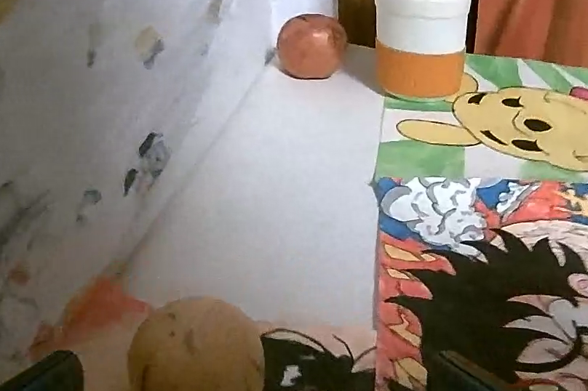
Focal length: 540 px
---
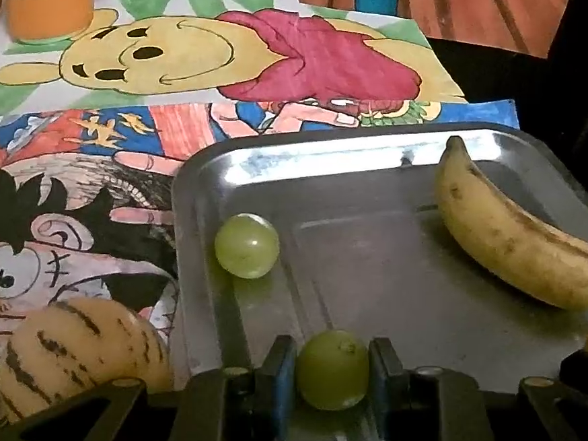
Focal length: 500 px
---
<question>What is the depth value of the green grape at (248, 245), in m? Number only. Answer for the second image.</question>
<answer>0.190</answer>
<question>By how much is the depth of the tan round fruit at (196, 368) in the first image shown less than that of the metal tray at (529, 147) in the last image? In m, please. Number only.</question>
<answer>0.096</answer>
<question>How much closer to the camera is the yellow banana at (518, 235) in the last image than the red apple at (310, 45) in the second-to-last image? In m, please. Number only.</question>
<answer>0.266</answer>
